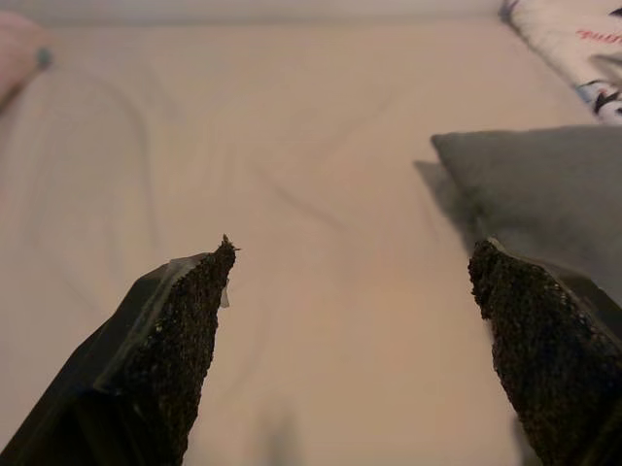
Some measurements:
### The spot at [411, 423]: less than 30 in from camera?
yes

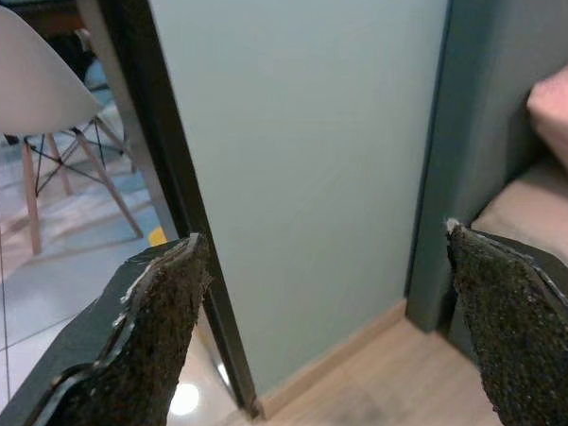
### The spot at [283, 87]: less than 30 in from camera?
yes

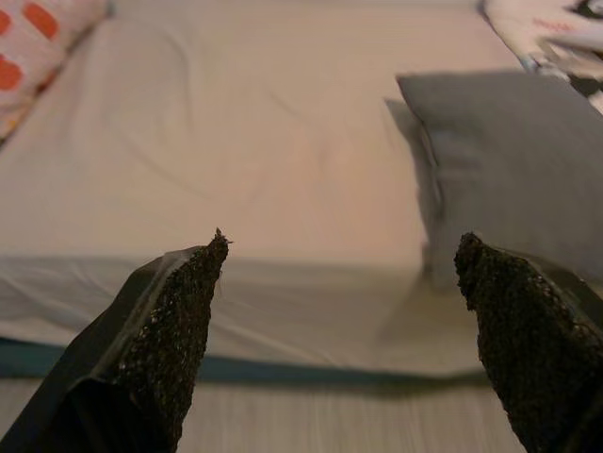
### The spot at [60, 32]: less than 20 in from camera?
no

